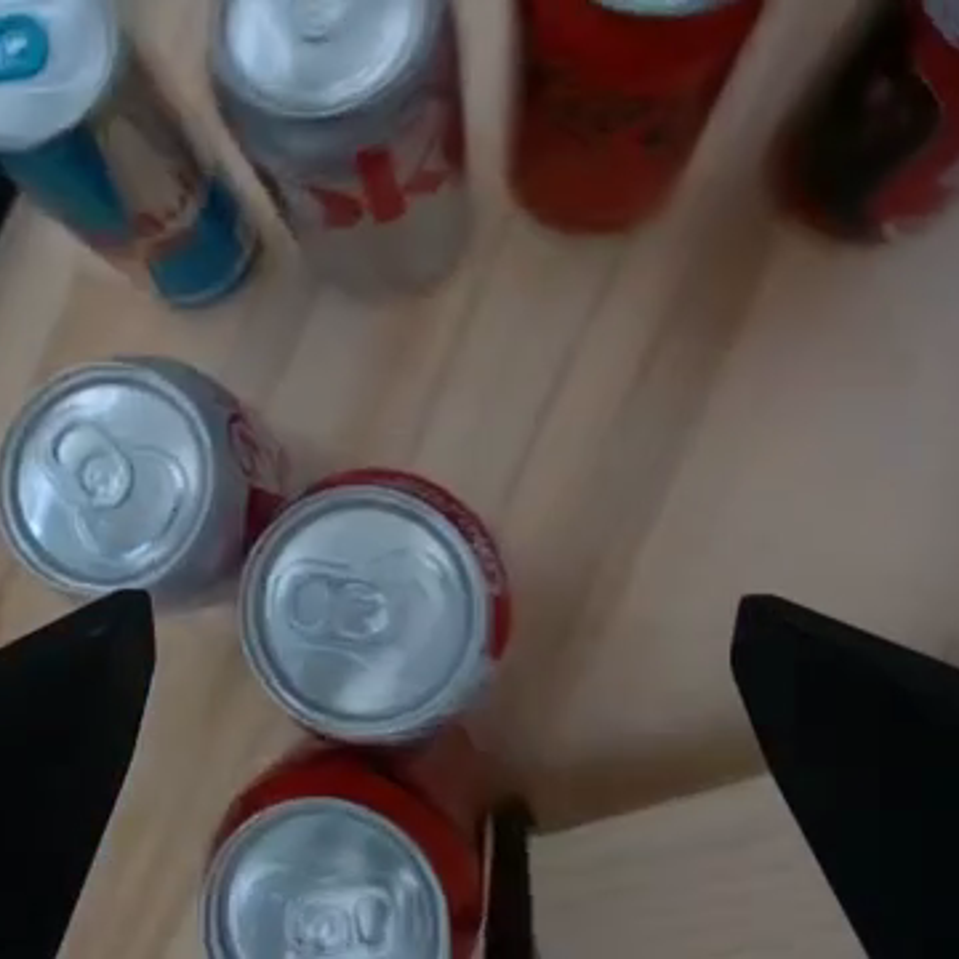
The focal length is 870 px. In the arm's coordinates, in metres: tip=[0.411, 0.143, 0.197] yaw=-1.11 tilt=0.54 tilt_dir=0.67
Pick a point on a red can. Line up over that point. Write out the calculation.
Red can: pixel (374, 611)
Going straight down, the gripper lands at: (467, 640)
Offset right in the image ≈ -0.019 m
Offset up in the image ≈ 0.006 m
Image right, in the arm's axes = (cos(yaw), sin(yaw)) = (cos(-1.11), sin(-1.11)) = (0.445, -0.896)
Image up, in the arm's axes = (-sin(yaw), cos(yaw)) = (0.896, 0.445)
Move = offset right * image right + offset up * image up = -0.019 * (0.445, -0.896) + 0.006 * (0.896, 0.445) = (-0.003, 0.020) m
Target = tip + move = (0.411, 0.143) + (-0.003, 0.020) = (0.408, 0.163) m
Length of the move = sqrt((-0.003)^2 + 0.020^2) = 0.02022 m
Already lined up (within 0.02 m)? 0.02022 >= 0.02, so no
